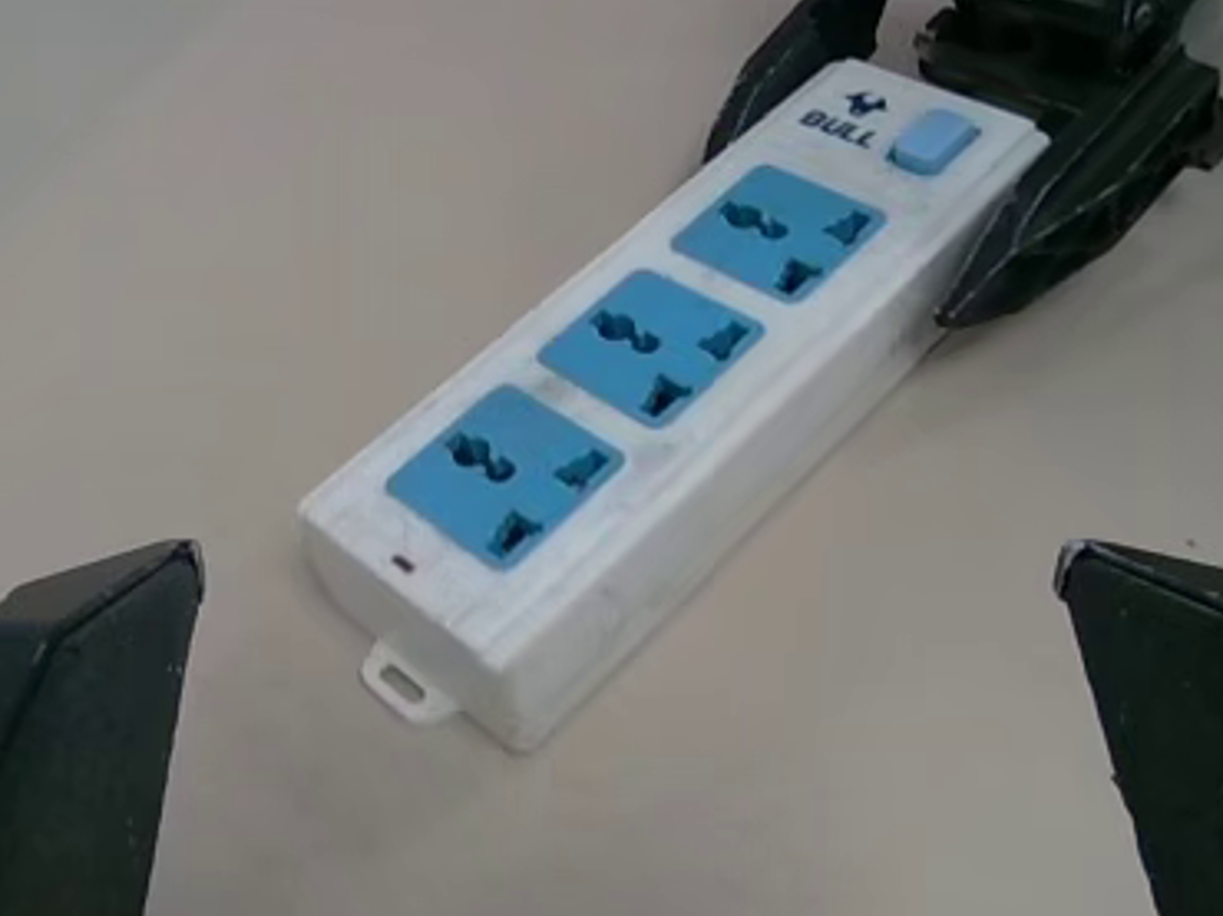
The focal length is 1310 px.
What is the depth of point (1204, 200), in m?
0.304
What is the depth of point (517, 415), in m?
0.256
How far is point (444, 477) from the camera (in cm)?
24.9
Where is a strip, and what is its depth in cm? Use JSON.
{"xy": [672, 372], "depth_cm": 25.6}
